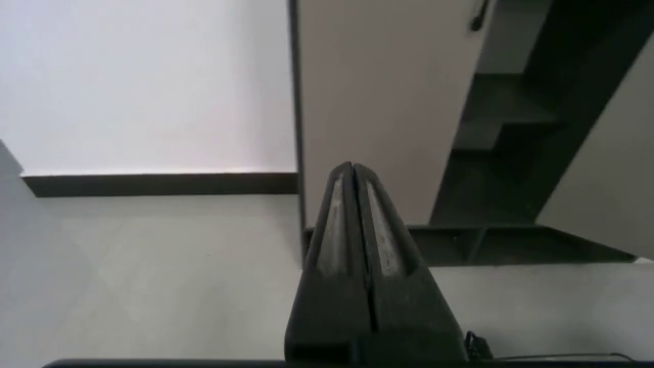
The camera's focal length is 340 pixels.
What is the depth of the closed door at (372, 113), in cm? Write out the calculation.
Actual size ≈ 17.8 cm
Opposite edges: (301, 113), (461, 113)
Size in the image = 461 - 301 = 160 px
Depth = focal length · actual size / size in the image = 340 · 17.8 / 160 = 37.8 cm
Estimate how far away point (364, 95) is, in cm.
35.1
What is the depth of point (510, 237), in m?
0.614
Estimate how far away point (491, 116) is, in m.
0.446
